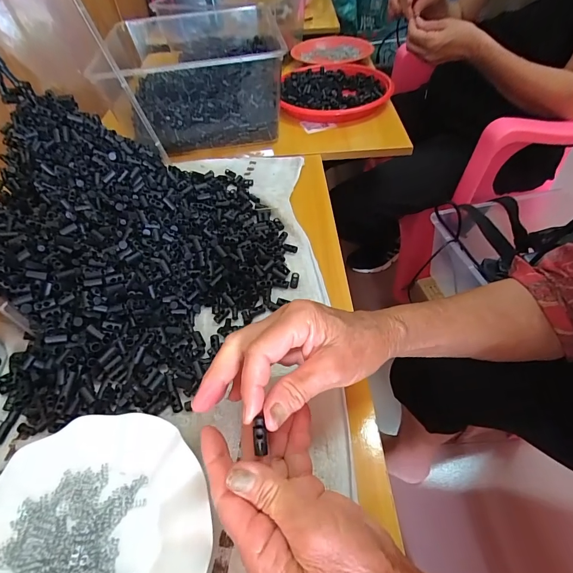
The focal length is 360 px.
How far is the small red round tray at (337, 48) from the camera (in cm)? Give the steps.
Endpoints: (290, 51), (374, 48)
Real span ≈ 21.8 cm
Span in pixels = √((374 − 290)² + (51 − 48)²) = 84 px
Distance = focal length × real span / span in pixels = 360 × 21.8 / 84 = 93.4 cm
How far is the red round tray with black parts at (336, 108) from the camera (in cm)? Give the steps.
Endpoints: (280, 97), (393, 91)
Real span ≈ 23.1 cm
Span in pixels = √((393 − 280)² + (97 − 91)²) = 113 px
Distance = focal length × real span / span in pixels = 360 × 23.1 / 113 = 73.6 cm
